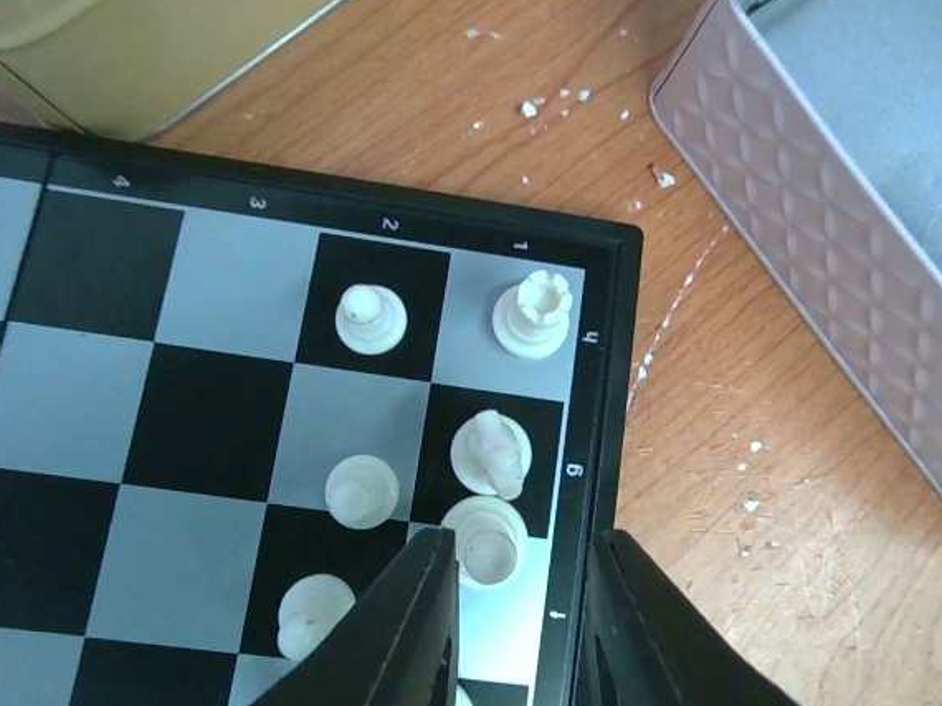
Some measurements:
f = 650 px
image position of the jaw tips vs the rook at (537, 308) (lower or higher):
lower
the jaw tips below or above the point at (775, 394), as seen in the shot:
below
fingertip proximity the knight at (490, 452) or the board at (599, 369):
the knight
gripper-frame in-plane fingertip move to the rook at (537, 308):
right 0.3 cm, then up 2.2 cm
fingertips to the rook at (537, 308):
5.3 cm
